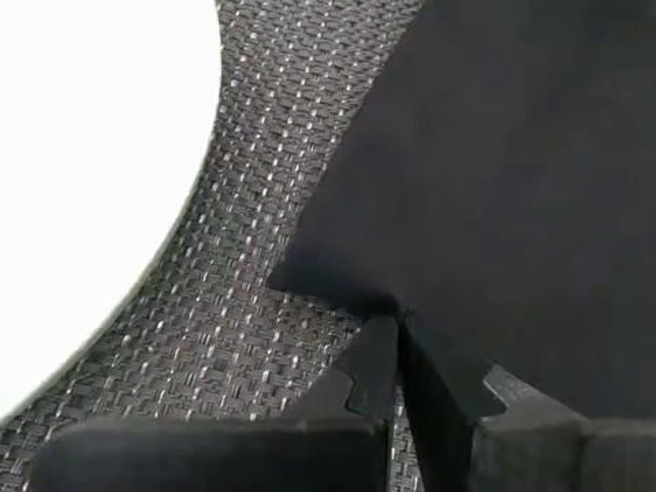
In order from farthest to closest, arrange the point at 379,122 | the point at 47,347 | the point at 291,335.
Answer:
the point at 379,122
the point at 291,335
the point at 47,347

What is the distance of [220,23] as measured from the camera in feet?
0.507

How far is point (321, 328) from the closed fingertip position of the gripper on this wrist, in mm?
21

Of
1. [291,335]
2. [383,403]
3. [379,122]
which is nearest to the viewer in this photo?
[383,403]

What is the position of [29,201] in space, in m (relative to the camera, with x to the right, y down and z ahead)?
(-0.071, -0.011, 0.109)

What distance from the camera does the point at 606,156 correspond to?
14.7cm

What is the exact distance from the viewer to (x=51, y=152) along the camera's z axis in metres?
0.114

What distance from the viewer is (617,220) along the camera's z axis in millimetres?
139

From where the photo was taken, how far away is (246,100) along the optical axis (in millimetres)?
144

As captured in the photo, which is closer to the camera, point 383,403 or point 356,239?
point 383,403

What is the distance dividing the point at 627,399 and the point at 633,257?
0.145ft

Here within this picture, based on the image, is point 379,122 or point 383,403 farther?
point 379,122

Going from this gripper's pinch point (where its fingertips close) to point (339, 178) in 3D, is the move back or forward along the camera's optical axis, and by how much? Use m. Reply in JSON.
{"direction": "forward", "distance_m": 0.024}

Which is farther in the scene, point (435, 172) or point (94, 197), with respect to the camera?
point (435, 172)

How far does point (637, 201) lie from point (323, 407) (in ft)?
0.451

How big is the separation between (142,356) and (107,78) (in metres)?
0.073

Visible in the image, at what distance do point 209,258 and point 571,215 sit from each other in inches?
4.42

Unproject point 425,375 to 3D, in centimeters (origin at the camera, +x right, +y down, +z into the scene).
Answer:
(1.7, 2.3, 7.8)

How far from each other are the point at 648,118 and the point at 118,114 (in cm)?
17.4

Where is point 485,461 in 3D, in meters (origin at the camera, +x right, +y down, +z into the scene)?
(0.019, 0.026, 0.053)

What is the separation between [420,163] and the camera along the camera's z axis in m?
0.138

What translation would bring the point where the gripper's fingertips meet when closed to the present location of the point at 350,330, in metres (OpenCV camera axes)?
(-0.010, 0.004, 0.012)

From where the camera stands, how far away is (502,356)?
0.121 m

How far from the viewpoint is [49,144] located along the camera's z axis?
4.56 inches

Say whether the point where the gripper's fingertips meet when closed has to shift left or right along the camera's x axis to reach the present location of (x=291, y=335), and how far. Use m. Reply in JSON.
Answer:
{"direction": "left", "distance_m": 0.026}

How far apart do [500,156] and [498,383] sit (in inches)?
3.80

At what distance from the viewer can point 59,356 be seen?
0.089 meters
